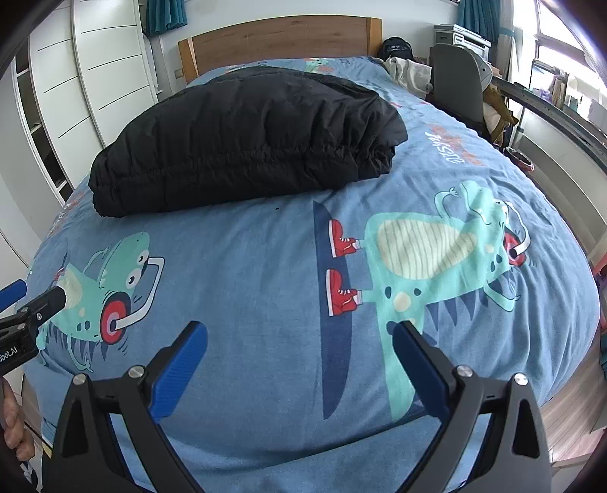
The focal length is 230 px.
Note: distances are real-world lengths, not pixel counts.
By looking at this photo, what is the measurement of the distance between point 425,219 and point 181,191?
12.44 inches

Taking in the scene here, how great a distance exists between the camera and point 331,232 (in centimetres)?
25.9

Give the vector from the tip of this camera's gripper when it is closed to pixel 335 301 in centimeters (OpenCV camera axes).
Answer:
(3.2, 0.6, 8.0)

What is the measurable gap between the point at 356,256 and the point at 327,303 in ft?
0.20

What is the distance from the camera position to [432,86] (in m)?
1.10

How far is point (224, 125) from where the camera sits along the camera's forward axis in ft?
0.76

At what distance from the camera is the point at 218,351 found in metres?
0.19

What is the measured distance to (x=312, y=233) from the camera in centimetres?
26.2

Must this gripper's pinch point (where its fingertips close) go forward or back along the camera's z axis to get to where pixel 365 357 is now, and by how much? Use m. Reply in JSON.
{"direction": "forward", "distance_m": 0.052}

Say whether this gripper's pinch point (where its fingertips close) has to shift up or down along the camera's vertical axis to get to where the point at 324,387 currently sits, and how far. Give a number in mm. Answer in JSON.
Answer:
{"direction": "down", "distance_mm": 75}

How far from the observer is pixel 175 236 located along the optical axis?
284 millimetres

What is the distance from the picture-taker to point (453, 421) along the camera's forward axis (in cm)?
4.2

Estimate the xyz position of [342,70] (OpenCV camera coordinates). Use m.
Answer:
(0.254, -1.102, 1.050)

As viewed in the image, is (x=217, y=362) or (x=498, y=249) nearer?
(x=217, y=362)

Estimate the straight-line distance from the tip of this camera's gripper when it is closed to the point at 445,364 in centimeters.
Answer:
8.1

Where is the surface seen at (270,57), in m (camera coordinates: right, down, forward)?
(-0.223, -1.476, 1.254)

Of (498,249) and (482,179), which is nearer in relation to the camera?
(498,249)

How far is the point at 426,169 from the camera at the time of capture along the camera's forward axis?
12.99 inches

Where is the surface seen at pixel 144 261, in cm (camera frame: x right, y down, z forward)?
(-21.2, 0.8, 26.6)

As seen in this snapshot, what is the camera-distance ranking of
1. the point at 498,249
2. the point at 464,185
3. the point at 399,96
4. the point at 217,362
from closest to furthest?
1. the point at 217,362
2. the point at 498,249
3. the point at 464,185
4. the point at 399,96

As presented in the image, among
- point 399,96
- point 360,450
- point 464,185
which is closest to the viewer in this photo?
point 360,450

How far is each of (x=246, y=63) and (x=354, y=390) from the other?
1.97 m

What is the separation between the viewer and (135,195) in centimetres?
26.5

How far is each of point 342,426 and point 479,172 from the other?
470 millimetres

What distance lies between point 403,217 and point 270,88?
9.40 inches

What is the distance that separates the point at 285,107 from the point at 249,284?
0.682ft

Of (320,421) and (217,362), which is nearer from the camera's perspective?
(320,421)
